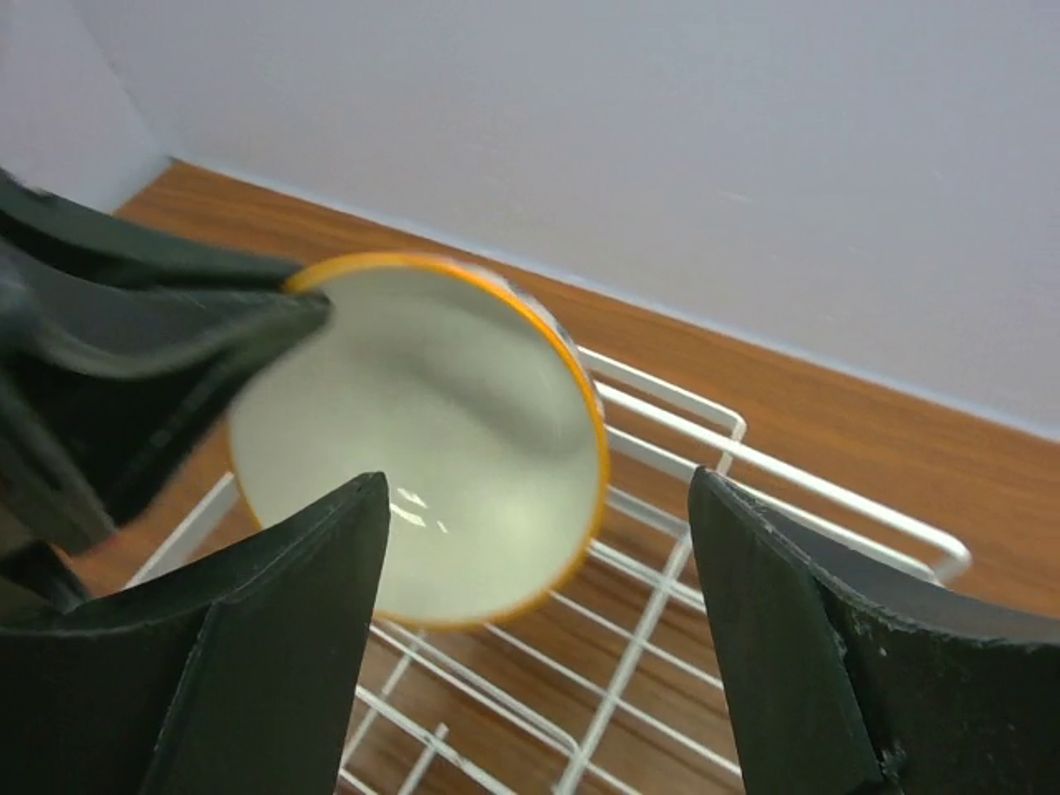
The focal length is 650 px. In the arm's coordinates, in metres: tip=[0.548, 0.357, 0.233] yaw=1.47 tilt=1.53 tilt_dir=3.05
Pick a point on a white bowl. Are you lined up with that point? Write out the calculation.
White bowl: at (439, 381)
Spot straight below the gripper: (550, 572)
Offset right in the picture ~ -0.032 m
Offset up in the picture ~ 0.050 m
Picture right, in the arm's axes = (cos(yaw), sin(yaw)) = (cos(1.47), sin(1.47)) = (0.101, 0.995)
Picture up, in the arm's axes = (-sin(yaw), cos(yaw)) = (-0.995, 0.101)
Move = offset right * picture right + offset up * picture up = -0.032 * (0.101, 0.995) + 0.050 * (-0.995, 0.101) = (-0.053, -0.027) m
Target = tip + move = (0.548, 0.357) + (-0.053, -0.027) = (0.495, 0.330) m
Distance to move = sqrt((-0.053)**2 + (-0.027)**2) = 0.059 m
Lined up (within 0.02 m)? 0.059 >= 0.02, so no
